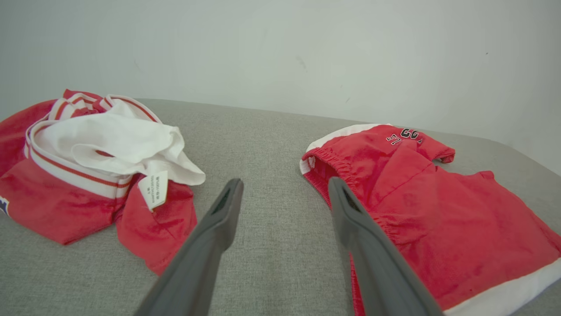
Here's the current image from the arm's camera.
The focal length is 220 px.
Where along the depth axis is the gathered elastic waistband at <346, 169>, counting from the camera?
Around 210 millimetres.
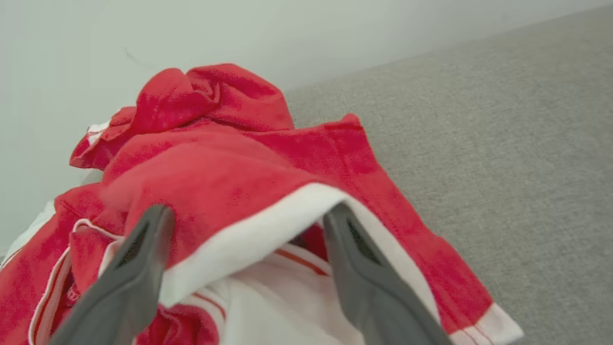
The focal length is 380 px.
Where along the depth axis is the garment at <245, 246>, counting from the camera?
Around 93 millimetres.
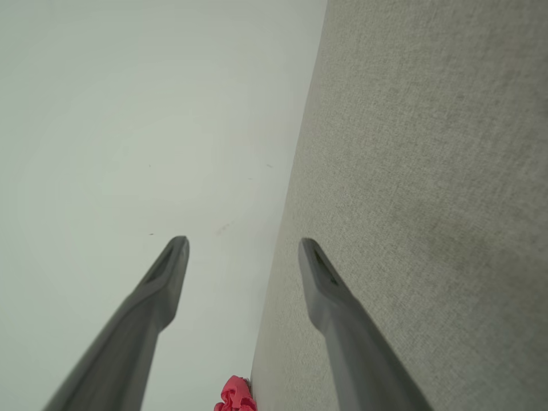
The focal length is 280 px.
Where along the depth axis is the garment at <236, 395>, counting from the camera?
Around 539 millimetres.
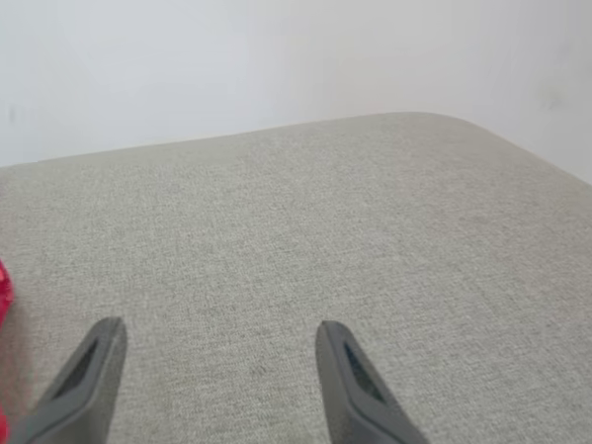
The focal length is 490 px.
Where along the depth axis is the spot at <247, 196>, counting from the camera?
Around 314 millimetres.
